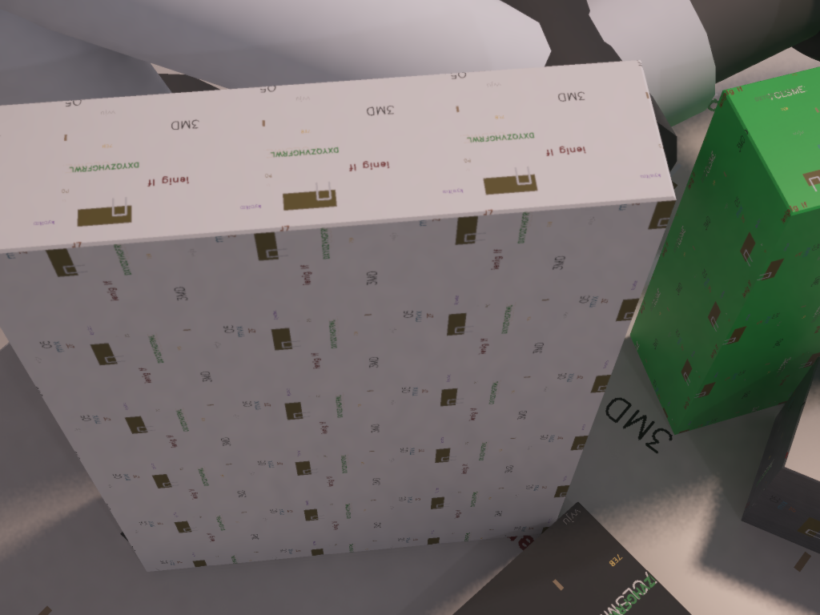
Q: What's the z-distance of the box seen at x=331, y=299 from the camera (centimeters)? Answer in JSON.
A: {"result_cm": 36.2}
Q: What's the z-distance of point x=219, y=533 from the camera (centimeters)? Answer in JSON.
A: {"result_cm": 53.6}
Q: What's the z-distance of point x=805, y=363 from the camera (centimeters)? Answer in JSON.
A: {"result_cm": 57.9}
